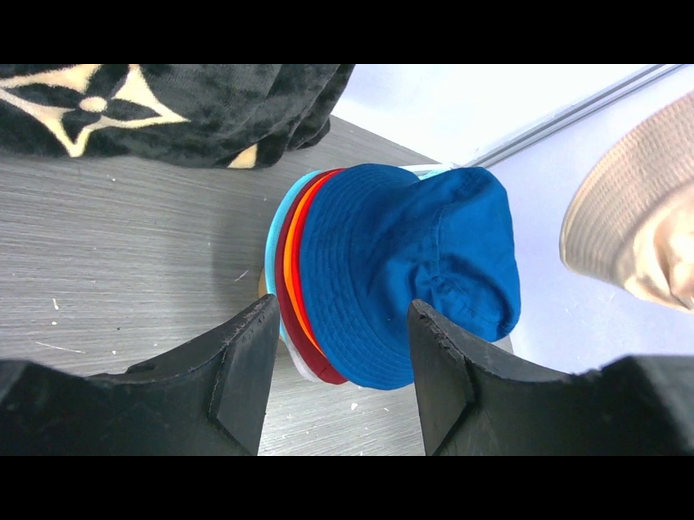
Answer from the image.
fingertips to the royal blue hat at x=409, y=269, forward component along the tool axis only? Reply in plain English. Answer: Looking down the gripper's axis, the fingertips are behind the royal blue hat at x=409, y=269 by 3.7 inches.
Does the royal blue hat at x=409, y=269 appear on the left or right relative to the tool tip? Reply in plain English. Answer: For alignment with the royal blue hat at x=409, y=269, the direction of travel is right.
